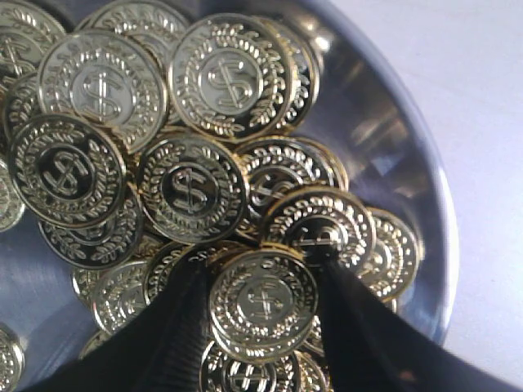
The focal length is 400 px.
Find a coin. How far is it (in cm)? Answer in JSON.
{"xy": [96, 77], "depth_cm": 10.6}
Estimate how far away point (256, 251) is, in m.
0.112
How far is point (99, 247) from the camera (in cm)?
12.2
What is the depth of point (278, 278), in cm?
11.3
